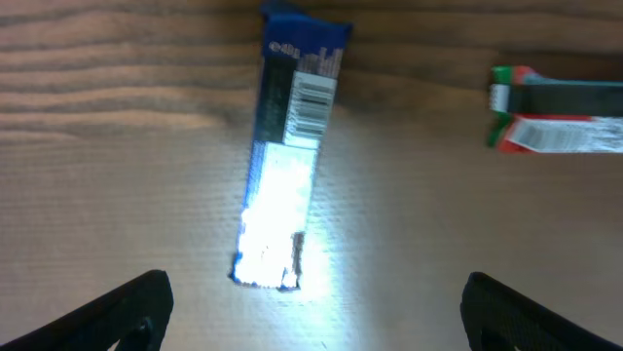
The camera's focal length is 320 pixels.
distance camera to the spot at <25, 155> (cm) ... 16.1
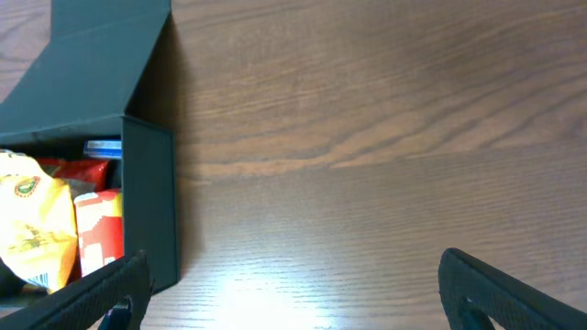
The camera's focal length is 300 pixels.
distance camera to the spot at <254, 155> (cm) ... 33.7
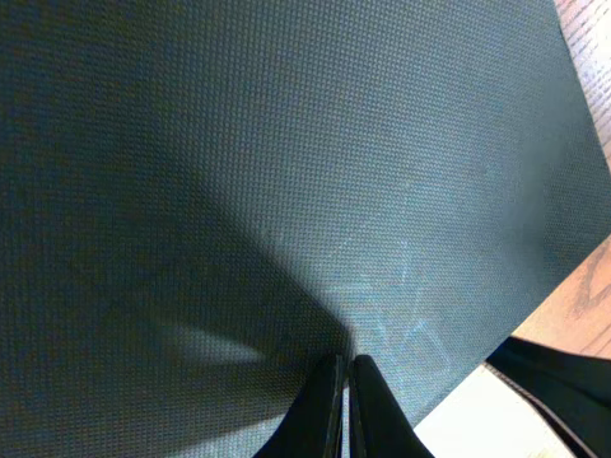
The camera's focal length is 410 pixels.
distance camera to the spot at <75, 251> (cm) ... 8.3
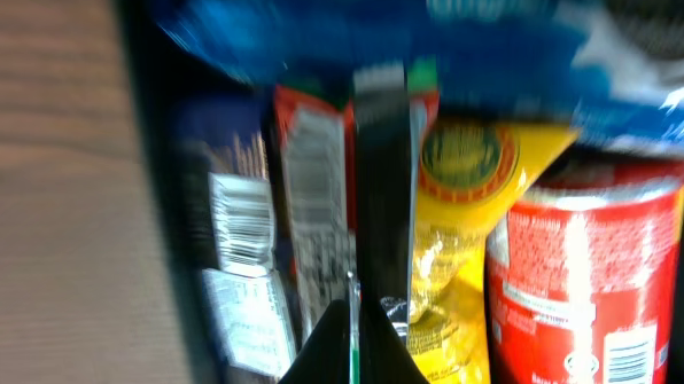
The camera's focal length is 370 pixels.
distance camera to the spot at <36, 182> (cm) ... 17.9
